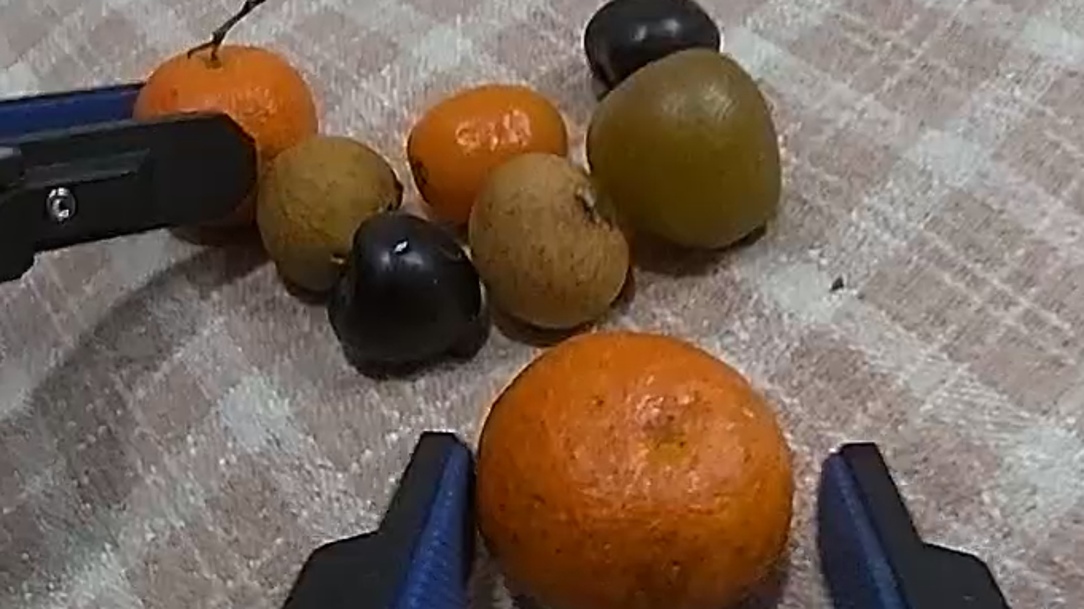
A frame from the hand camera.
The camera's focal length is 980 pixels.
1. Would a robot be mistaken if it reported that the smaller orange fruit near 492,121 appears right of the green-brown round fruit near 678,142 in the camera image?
yes
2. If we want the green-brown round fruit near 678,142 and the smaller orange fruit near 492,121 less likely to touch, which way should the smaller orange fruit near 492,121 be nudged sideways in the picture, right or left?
left
